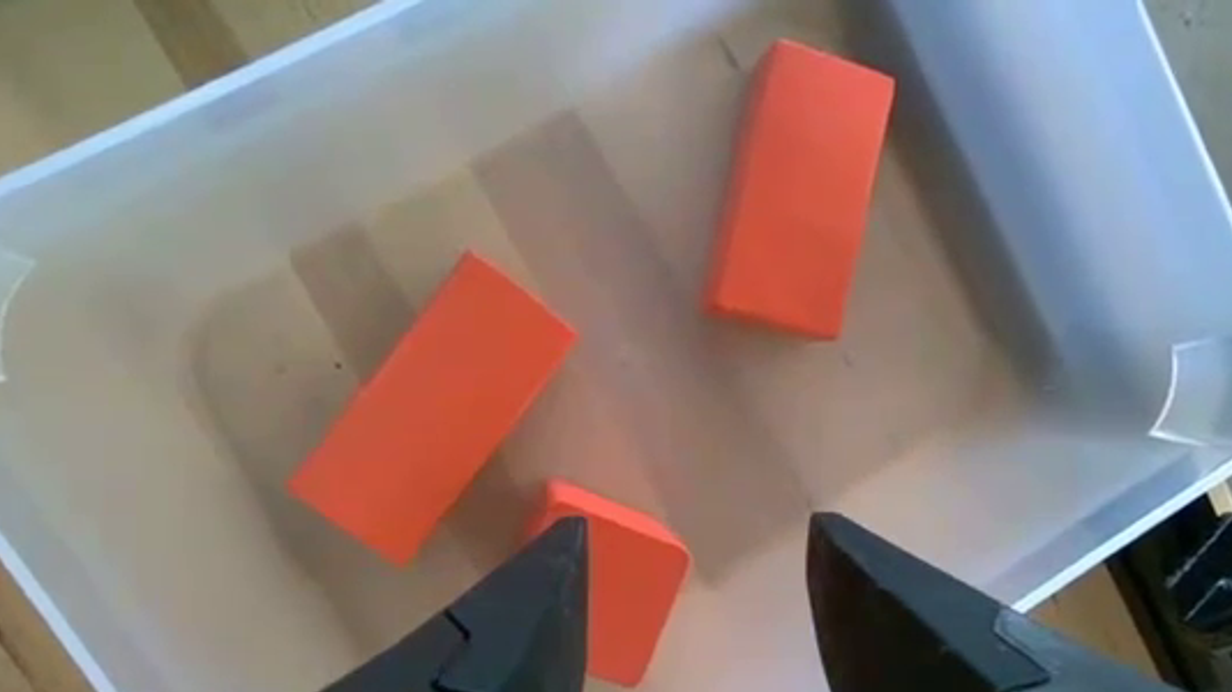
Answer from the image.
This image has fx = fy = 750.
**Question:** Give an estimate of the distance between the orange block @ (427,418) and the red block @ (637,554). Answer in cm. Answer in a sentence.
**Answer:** It comes to 5.1 centimeters.

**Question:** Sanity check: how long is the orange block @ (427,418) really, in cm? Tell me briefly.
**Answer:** Probably 6.1 centimeters.

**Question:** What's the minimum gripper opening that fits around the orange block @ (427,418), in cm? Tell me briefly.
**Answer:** Best guess: 2.8 centimeters.

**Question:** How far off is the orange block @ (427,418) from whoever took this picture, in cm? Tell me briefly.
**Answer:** 15.3 centimeters from the camera.

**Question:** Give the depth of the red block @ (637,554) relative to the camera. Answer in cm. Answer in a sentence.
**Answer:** It's about 15.6 centimeters away.

